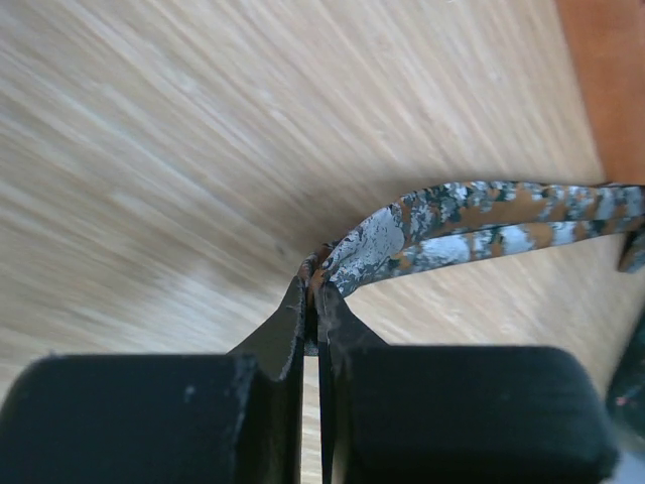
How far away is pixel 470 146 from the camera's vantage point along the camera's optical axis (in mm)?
262

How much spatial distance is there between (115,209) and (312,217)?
0.293 ft

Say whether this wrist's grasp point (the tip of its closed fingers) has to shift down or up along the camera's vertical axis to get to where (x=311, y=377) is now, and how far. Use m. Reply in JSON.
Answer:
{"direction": "down", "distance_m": 0.055}

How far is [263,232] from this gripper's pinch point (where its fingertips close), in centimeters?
5.0

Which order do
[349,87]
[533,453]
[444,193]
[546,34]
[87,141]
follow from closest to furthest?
1. [533,453]
2. [87,141]
3. [349,87]
4. [444,193]
5. [546,34]

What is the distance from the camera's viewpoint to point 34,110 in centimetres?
12.9

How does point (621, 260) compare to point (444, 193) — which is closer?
point (444, 193)

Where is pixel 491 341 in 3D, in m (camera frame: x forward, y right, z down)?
(0.323, 0.138, 0.080)

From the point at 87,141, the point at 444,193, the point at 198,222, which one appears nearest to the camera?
the point at 87,141

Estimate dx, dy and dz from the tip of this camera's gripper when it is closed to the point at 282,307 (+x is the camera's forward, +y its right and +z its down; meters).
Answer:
(-0.030, -0.009, 0.001)

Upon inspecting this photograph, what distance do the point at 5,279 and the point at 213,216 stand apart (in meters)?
0.075

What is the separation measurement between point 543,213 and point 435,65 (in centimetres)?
15.3

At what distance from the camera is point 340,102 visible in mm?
197

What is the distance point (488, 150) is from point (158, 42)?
21.7 cm

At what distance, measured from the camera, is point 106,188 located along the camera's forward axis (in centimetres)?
14.5

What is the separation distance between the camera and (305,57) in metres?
0.181

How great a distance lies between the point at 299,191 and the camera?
19.2cm

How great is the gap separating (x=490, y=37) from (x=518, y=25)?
0.110 feet

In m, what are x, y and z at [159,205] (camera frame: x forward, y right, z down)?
(0.157, -0.065, -0.015)

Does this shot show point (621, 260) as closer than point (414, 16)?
No

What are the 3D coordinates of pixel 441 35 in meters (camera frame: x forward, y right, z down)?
(0.228, 0.069, -0.121)

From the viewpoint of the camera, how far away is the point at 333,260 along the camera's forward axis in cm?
16.7

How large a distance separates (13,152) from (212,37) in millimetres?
82

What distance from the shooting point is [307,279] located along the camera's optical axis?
0.156m

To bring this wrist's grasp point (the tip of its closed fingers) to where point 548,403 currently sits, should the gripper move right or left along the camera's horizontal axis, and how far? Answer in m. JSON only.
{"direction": "right", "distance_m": 0.022}

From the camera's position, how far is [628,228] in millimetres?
434
